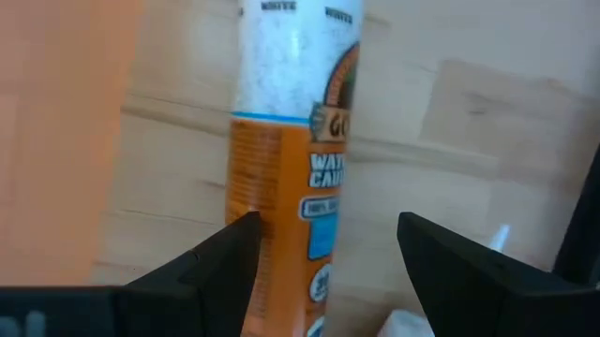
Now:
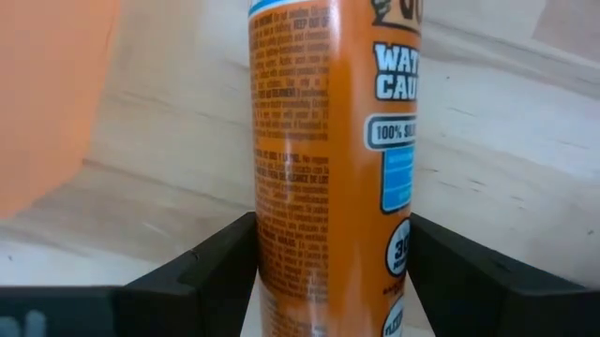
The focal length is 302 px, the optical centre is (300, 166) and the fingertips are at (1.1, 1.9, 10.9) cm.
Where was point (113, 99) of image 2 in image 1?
[115, 216]
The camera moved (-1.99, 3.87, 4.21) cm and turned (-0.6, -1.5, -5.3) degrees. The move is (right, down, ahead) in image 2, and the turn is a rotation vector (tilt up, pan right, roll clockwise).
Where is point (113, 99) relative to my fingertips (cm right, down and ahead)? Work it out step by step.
In image 1: (115, 216)
Lens distortion: small
Without the rotation = (115, 216) rotated by (0.6, 1.5, 5.3) degrees = (122, 195)
Parallax in y = 195 - 99 = 96 px
Pixels from centre = 195 - 166 = 29 px
Depth = (focal length × move down - pixels from centre × move ahead) / parallax = (302 × 3.87 - 29 × 4.21) / 96 = (1168.74 - 122.09) / 96 = 1046.65 / 96 = 10.9 cm
Right of the camera = (x - centre x) × depth / focal length = (113 - 300) × 10.9 / 302 = -6.7 cm
Down from the camera = (y - centre y) × depth / focal length = (99 - 166) × 10.9 / 302 = -2.4 cm
Offset = (right, down, depth) - fingertips = (-6.7, -2.4, 10.9) - (1.1, 1.9, 10.9) = (-7.8, -4.3, 0.0) cm
Between the fingers? no
